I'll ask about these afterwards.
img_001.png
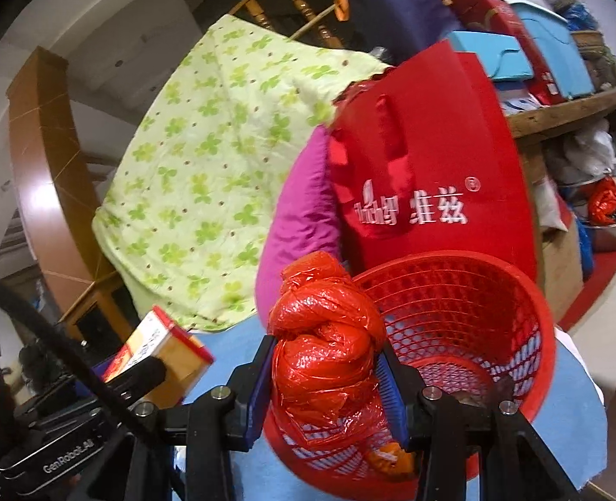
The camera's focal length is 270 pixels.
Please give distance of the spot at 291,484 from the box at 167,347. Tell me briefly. Around 8.8 inches.
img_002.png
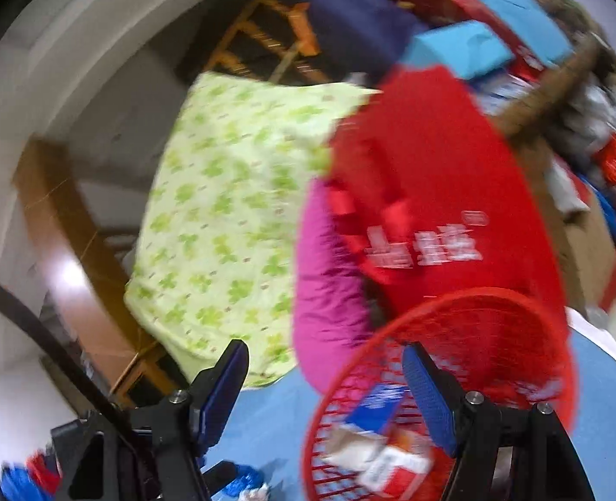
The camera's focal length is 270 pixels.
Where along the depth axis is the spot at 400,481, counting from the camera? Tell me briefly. 5.7 inches from the camera.
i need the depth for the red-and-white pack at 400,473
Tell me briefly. The camera is 5.9 inches from the red-and-white pack at 400,473.
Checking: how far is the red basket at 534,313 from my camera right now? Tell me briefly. Around 5.5 inches.
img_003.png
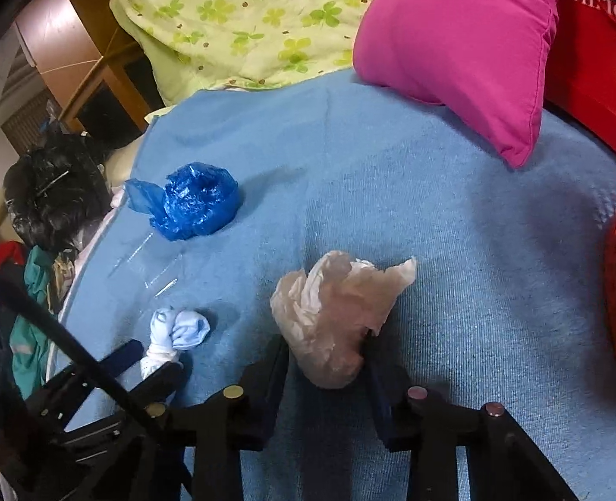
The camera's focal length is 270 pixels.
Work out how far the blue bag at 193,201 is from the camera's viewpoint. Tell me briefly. Roughly 8.3 inches from the viewpoint.
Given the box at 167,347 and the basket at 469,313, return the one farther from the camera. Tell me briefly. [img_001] The basket, I'd say.
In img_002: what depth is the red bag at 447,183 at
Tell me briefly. 7.8 inches.
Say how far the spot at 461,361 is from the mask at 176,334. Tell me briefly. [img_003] Close to 6.8 inches.
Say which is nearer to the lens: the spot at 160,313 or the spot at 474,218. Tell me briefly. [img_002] That's the spot at 474,218.
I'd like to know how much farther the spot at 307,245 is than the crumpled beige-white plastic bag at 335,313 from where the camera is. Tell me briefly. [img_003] The spot at 307,245 sits 2.8 inches further back.
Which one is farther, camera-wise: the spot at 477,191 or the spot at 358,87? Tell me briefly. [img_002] My answer is the spot at 358,87.
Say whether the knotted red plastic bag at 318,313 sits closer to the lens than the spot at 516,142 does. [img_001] yes
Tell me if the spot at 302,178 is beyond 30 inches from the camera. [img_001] no
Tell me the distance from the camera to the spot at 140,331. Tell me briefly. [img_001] Close to 6.5 inches.
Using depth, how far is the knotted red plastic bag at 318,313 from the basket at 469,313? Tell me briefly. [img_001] Around 8.8 inches, point to point.
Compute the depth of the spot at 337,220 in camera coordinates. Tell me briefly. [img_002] I'd say 15.3 inches.
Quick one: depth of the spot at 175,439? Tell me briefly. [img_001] I'd estimate 2.3 inches.
